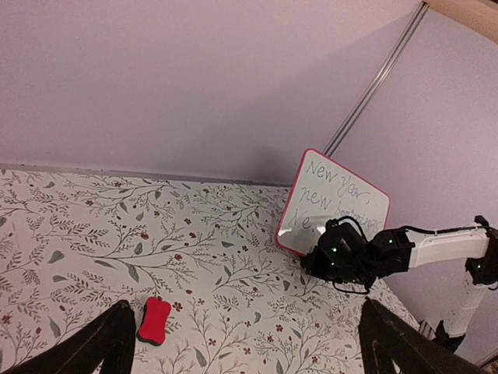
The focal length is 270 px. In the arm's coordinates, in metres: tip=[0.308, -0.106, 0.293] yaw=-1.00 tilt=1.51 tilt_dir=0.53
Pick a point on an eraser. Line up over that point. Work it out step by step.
Eraser: at (154, 319)
Going straight down, the gripper lands: below the image
Gap right in the image ≈ 0.002 m
Gap up in the image ≈ 0.133 m
Image right, in the arm's axes = (cos(yaw), sin(yaw)) = (cos(-1.00), sin(-1.00)) = (0.540, -0.841)
Image up, in the arm's axes = (-sin(yaw), cos(yaw)) = (0.841, 0.540)
Move = gap right * image right + gap up * image up = 0.002 * (0.540, -0.841) + 0.133 * (0.841, 0.540) = (0.113, 0.070) m
Target = tip + move = (0.308, -0.106) + (0.113, 0.070) = (0.421, -0.036) m
Length of the move = sqrt(0.113^2 + 0.070^2) = 0.133 m
Lined up already (within 0.02 m)? 0.133 >= 0.02, so no
